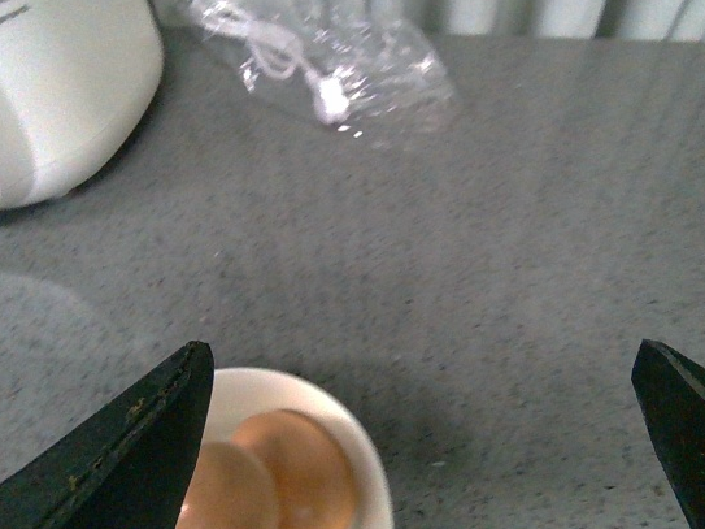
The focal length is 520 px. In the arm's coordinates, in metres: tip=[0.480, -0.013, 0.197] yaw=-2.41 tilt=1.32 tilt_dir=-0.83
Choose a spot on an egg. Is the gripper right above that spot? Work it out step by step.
Egg: at (309, 467)
Where the gripper would land: (401, 522)
Offset right in the image ≈ -0.034 m
Offset up in the image ≈ 0.019 m
Image right, in the arm's axes = (cos(yaw), sin(yaw)) = (cos(-2.41), sin(-2.41)) = (-0.744, -0.668)
Image up, in the arm's axes = (-sin(yaw), cos(yaw)) = (0.668, -0.744)
Move = offset right × image right + offset up × image up = -0.034 × (-0.744, -0.668) + 0.019 × (0.668, -0.744) = (0.038, 0.009) m
Target = tip + move = (0.480, -0.013) + (0.038, 0.009) = (0.518, -0.004) m
Length of the move = √(0.038² + 0.009²) = 0.039 m
Lined up (within 0.02 m)? 0.039 ≥ 0.02, so no
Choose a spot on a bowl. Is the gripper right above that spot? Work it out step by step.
Bowl: at (246, 393)
Where the gripper would land: (401, 522)
Offset right in the image ≈ -0.061 m
Offset up in the image ≈ 0.048 m
Image right, in the arm's axes = (cos(yaw), sin(yaw)) = (cos(-2.41), sin(-2.41)) = (-0.744, -0.668)
Image up, in the arm's axes = (-sin(yaw), cos(yaw)) = (0.668, -0.744)
Move = offset right × image right + offset up × image up = -0.061 × (-0.744, -0.668) + 0.048 × (0.668, -0.744) = (0.077, 0.005) m
Target = tip + move = (0.480, -0.013) + (0.077, 0.005) = (0.557, -0.008) m
Length of the move = √(0.077² + 0.005²) = 0.077 m
Lined up (within 0.02 m)? 0.077 ≥ 0.02, so no
